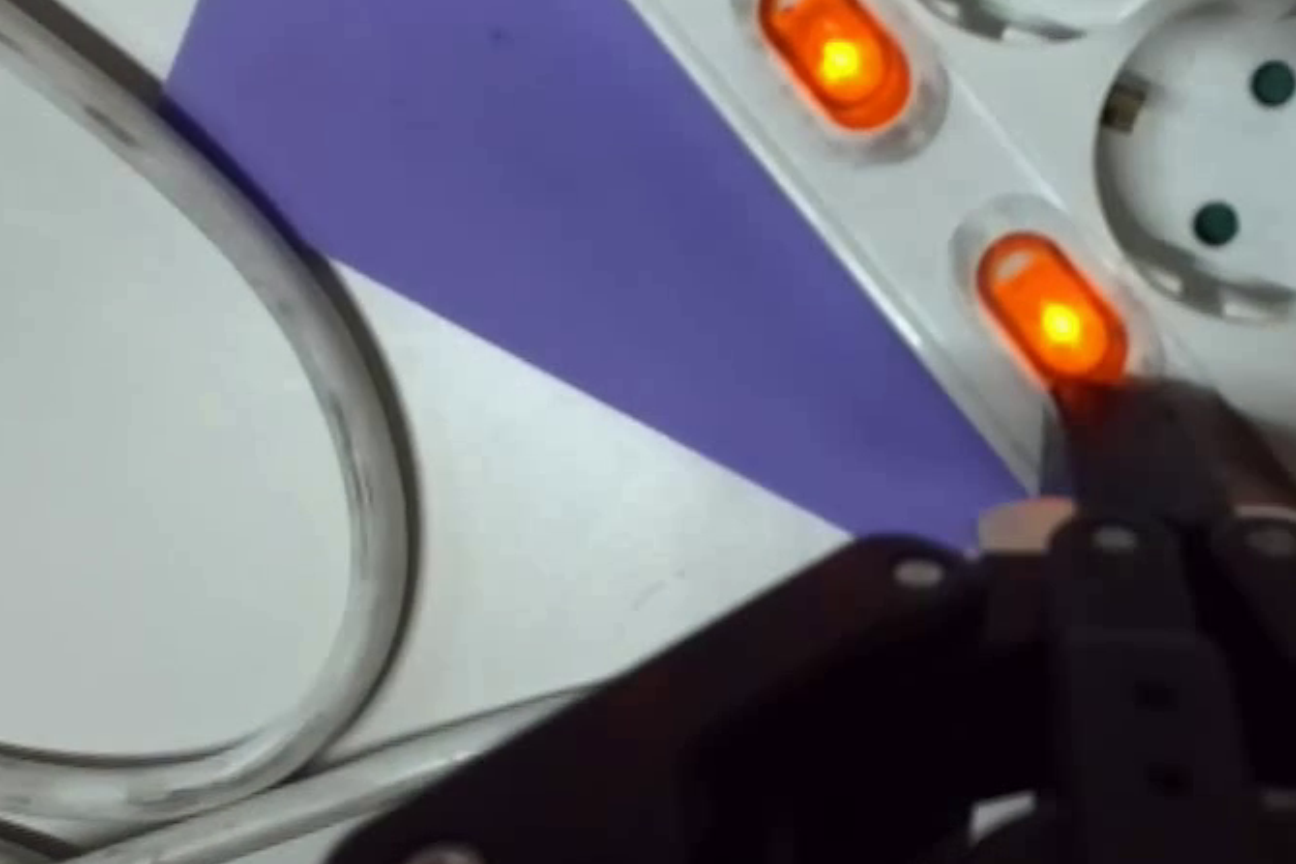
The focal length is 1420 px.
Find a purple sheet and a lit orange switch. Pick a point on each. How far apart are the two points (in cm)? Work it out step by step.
Purple sheet: at (471, 47), depth ≈ 21.5 cm
Lit orange switch: at (1053, 300), depth ≈ 16.9 cm
Gap in the image plane ≈ 9.1 cm
Depth gap = 21.5 - 16.9 = 4.6 cm
Distance = √(gap in the image plane² + depth gap²) = √(9.1² + 4.6²) = 10.2 cm
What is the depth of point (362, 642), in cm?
22.5
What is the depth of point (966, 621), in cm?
12.0
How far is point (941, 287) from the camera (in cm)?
17.2
